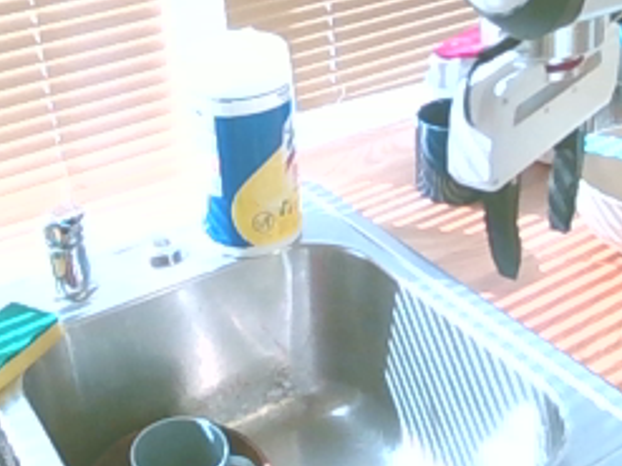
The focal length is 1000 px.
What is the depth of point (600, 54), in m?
0.78
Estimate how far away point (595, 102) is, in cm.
77.9
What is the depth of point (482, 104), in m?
0.66
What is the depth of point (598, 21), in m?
0.69
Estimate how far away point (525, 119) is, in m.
0.69
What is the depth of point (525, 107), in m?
0.70
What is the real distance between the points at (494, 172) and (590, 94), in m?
0.14
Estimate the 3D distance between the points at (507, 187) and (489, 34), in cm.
11.0
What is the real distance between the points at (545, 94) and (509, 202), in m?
0.08
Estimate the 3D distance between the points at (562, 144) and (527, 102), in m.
0.11
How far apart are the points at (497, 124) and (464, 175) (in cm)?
4.4
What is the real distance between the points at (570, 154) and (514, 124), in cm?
12.5
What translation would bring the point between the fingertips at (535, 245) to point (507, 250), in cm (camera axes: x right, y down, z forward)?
-3.2, -0.3, -4.6
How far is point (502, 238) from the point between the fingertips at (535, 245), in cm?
6.3
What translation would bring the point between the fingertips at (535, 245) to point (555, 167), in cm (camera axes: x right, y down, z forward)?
1.9, -6.1, 1.1
